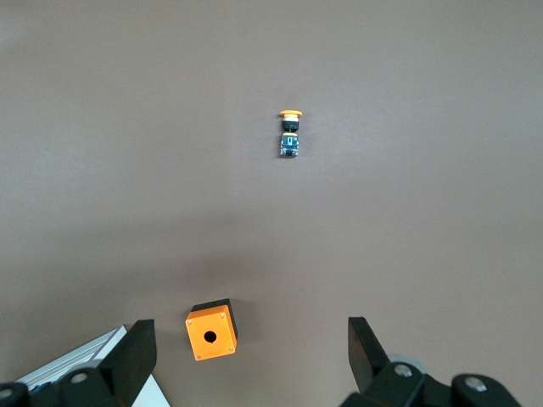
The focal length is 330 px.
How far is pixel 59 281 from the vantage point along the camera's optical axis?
2.023ft

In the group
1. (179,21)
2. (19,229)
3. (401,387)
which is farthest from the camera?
(19,229)

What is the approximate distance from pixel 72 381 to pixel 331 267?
21.52 inches

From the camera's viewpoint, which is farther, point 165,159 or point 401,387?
point 165,159

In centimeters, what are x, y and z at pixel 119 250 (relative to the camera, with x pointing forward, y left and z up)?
(61.1, 28.8, -8.6)

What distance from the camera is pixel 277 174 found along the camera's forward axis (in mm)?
599

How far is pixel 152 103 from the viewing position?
1.916 ft

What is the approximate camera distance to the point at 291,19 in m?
0.567

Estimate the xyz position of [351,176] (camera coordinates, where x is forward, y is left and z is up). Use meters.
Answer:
(0.599, -0.143, 0.051)

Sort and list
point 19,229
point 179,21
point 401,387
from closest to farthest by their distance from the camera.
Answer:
point 401,387, point 179,21, point 19,229

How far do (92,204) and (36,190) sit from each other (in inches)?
4.16

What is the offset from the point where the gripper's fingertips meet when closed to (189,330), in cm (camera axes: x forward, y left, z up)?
(39.9, 13.4, -15.6)

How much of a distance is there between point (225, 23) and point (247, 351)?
23.84 inches

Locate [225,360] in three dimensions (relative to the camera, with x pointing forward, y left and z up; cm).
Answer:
(63.6, 9.4, -30.4)

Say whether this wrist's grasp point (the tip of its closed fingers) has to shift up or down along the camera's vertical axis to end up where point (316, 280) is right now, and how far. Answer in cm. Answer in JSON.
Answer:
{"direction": "down", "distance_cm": 8.2}

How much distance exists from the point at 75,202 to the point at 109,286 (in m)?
0.170

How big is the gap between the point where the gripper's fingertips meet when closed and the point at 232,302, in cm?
48.2

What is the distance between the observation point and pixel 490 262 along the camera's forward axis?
0.617 metres

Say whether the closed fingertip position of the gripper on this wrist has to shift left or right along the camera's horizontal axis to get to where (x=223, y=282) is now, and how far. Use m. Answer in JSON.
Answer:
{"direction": "left", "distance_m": 0.083}

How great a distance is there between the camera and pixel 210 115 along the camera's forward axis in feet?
1.925

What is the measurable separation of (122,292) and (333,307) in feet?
1.321

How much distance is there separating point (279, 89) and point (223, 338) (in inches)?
17.62

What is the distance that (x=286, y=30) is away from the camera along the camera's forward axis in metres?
0.570

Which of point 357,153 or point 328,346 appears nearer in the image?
point 357,153

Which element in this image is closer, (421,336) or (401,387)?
(401,387)

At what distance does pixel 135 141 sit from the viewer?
0.591m

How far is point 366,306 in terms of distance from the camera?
625 mm
